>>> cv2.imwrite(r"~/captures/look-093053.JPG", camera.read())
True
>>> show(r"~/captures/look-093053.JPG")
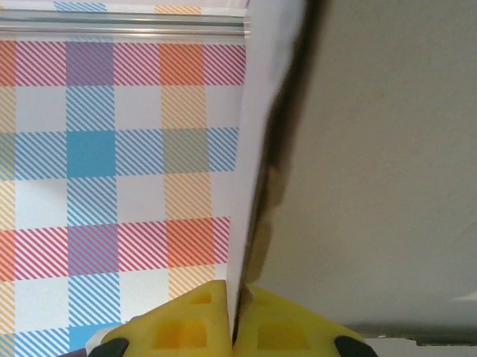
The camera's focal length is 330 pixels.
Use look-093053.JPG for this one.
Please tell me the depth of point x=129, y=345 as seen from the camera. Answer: Around 61 millimetres
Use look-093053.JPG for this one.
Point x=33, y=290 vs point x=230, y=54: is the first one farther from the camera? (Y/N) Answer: N
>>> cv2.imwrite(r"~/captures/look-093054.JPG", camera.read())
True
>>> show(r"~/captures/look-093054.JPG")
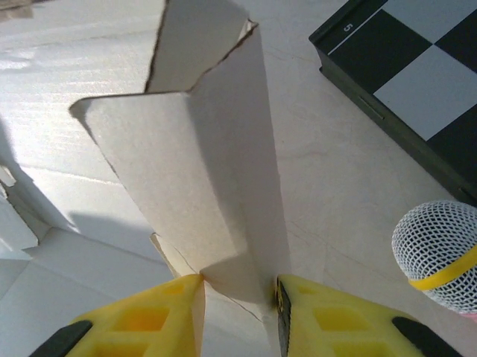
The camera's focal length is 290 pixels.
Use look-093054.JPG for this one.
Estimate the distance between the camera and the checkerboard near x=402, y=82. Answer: Around 163 millimetres
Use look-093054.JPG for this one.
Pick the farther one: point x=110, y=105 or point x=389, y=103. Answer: Point x=389, y=103
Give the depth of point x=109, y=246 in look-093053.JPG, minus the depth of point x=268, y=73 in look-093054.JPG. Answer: 342 millimetres
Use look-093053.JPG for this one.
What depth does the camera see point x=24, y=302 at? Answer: Around 556 millimetres
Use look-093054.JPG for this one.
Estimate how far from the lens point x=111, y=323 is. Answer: Around 63 millimetres
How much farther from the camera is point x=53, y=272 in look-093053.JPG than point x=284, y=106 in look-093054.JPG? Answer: 333 millimetres
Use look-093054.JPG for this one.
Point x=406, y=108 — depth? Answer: Around 160 millimetres
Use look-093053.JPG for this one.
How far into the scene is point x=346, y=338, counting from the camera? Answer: Around 64 millimetres
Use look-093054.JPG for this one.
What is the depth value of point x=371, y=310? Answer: Around 67 millimetres
